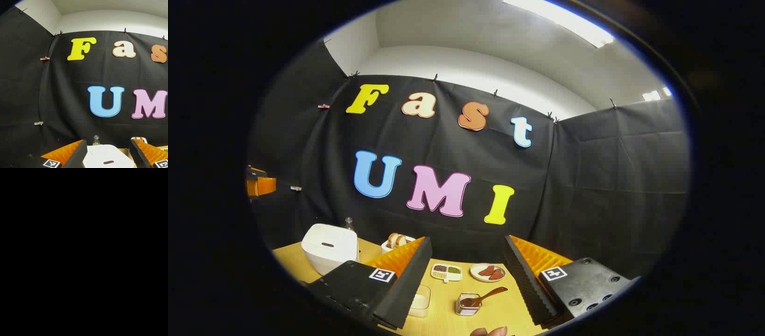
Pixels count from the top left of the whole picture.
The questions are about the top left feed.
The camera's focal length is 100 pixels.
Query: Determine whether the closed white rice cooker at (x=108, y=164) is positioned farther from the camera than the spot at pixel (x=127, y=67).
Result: No
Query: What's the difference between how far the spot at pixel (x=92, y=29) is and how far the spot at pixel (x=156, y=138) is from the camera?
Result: 445mm
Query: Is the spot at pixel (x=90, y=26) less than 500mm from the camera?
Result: No
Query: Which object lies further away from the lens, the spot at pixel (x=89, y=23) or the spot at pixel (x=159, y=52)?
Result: The spot at pixel (x=89, y=23)
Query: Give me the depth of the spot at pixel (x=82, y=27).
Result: 1113mm
